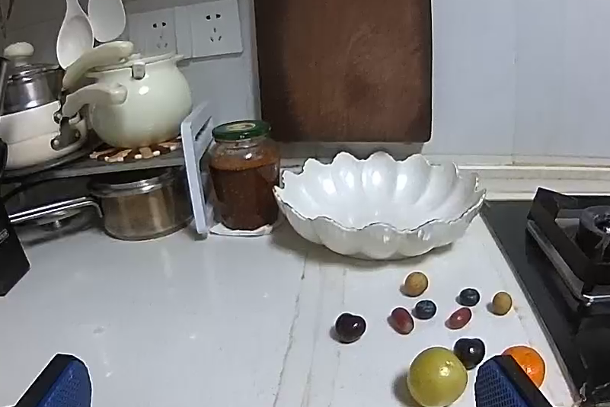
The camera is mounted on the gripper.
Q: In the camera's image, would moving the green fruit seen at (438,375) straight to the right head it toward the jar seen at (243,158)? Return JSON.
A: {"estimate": "no"}
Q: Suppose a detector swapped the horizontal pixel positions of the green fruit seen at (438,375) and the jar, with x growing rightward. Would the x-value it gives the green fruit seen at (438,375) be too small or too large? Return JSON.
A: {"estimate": "too small"}
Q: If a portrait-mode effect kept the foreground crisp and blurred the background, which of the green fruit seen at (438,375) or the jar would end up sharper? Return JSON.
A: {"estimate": "the green fruit"}
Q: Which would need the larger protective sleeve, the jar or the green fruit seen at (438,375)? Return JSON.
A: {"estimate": "the jar"}
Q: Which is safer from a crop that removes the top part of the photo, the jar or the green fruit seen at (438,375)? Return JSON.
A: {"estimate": "the green fruit"}
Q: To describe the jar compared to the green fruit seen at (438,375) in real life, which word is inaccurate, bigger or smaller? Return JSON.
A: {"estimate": "smaller"}
